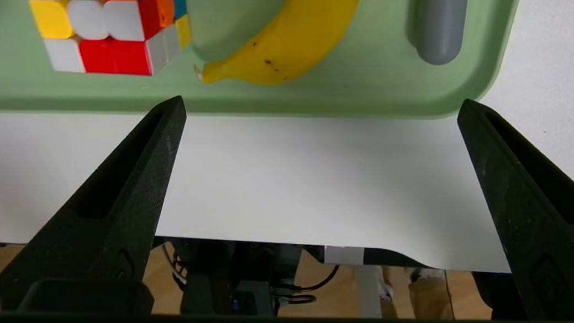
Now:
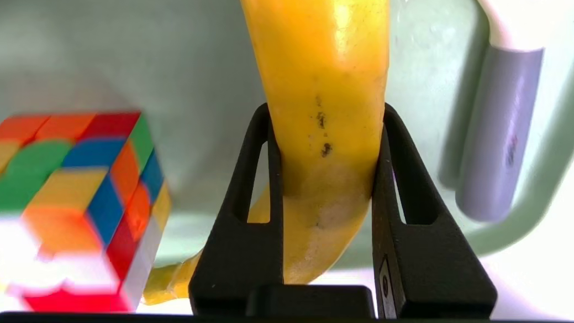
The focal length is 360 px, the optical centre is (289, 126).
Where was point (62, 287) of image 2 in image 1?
[110, 31]
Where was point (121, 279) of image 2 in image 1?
[146, 37]
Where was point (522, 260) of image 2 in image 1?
hidden
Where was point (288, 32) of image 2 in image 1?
out of view
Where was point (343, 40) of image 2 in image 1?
out of view
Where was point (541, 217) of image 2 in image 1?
[494, 75]
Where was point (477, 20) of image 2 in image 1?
out of view
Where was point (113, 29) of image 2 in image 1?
out of view
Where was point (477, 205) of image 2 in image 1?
[430, 43]
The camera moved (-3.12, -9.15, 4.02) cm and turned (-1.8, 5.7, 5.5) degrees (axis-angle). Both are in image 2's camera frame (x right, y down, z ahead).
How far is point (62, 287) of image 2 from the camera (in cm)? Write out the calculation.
Match in image 1: (110, 31)
Lens distortion: small
With the camera's turn undone = (110, 31) rotated by (1.8, -5.7, -5.5) degrees = (51, 33)
Shift in y = 33 − 287 = -254 px
Pixels from centre = 33 − 126 = -93 px
Depth = (focal length × move down − pixels from centre × move ahead) ÷ shift = (360 × (-9.15) − (-93) × 4.02) ÷ (-254) = (-3294 − (-373.86)) ÷ (-254) = -2920.14 ÷ (-254) = 11.5 cm
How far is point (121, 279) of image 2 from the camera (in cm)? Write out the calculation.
Match in image 1: (146, 37)
Lens distortion: small
With the camera's turn undone = (146, 37) rotated by (1.8, -5.7, -5.5) degrees = (92, 37)
Shift in y = 37 − 279 = -242 px
Pixels from centre = 37 − 126 = -89 px
Depth = (focal length × move down − pixels from centre × move ahead) ÷ shift = (360 × (-9.15) − (-89) × 4.02) ÷ (-242) = (-3294 − (-357.78)) ÷ (-242) = -2936.22 ÷ (-242) = 12.1 cm
